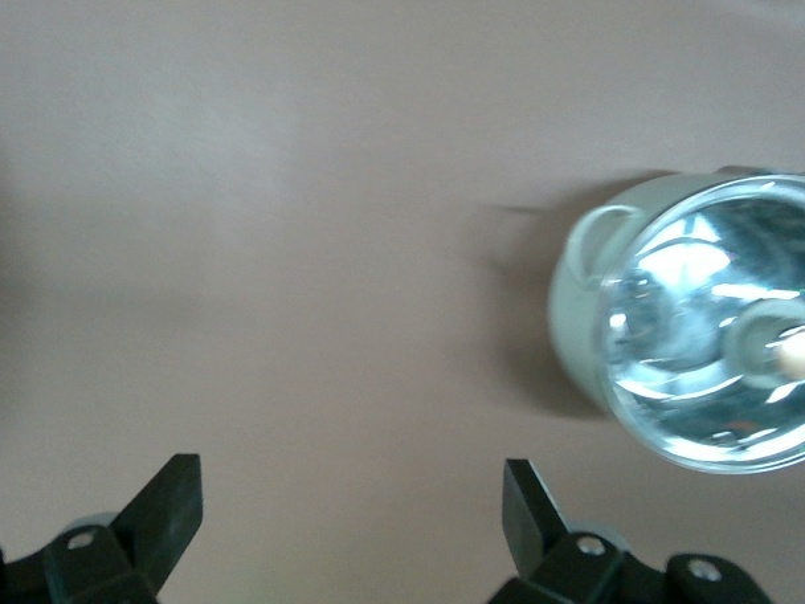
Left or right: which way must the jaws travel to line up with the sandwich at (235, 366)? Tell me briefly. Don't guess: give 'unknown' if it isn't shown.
unknown
you're the gripper. is the pot at (686, 326) less than 80 centimetres from your fingertips? True or false? Don't guess: give 'unknown' if it isn't shown.
true
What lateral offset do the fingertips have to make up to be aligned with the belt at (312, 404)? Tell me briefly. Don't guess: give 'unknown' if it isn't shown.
unknown
